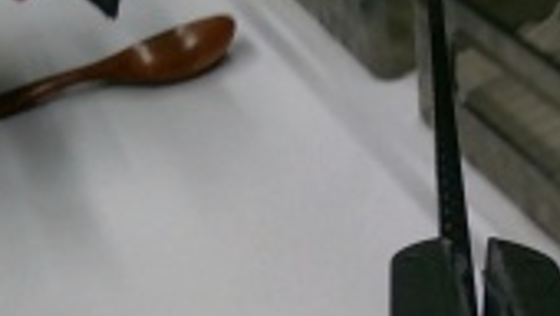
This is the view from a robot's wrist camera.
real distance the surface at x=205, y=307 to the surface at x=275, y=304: 2.6 centimetres.
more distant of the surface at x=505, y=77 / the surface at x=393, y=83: The surface at x=393, y=83.
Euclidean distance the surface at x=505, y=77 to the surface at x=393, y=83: 9.7 centimetres.
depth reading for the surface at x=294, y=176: 31.7 centimetres.
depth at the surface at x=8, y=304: 29.1 centimetres.
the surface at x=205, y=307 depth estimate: 27.0 centimetres.
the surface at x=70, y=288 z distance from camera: 29.2 centimetres.
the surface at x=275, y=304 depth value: 26.3 centimetres.
